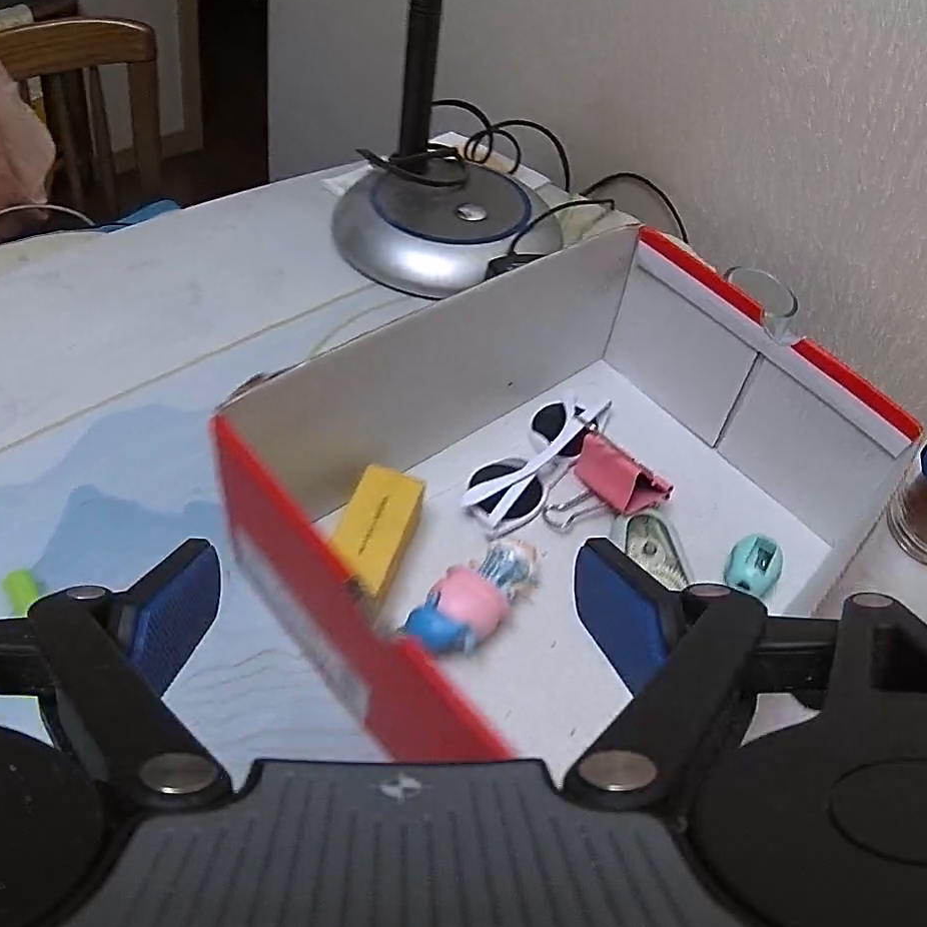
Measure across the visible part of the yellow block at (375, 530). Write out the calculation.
Real size ≈ 3.4 cm
Opposite edges: (341, 516), (407, 544)
Size in the image = √((407 − 341)² + (544 − 516)²) = 72 px
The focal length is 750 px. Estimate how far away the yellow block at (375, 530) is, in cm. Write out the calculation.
Distance from the camera = focal length × real size ÷ size in the image = 750 × 3.4 ÷ 72 = 35.4 cm
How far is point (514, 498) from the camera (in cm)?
39.2
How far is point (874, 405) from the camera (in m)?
0.340
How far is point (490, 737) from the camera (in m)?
0.208
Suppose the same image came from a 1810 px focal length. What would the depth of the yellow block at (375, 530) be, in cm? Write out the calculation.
Distance from the camera = focal length × real size ÷ size in the image = 1810 × 3.4 ÷ 72 = 85.5 cm
